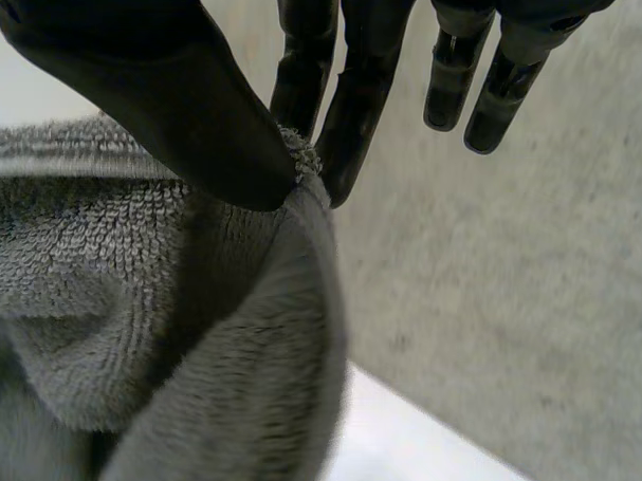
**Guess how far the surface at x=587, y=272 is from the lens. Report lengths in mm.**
529 mm.

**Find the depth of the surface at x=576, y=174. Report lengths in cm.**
53.2 cm.

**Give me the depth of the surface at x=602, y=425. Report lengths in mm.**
525 mm.

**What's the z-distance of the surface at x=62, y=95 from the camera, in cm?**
81.7 cm.

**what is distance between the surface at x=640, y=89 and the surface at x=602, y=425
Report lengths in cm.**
41.9 cm.

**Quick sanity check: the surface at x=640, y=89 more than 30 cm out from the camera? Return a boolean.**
True

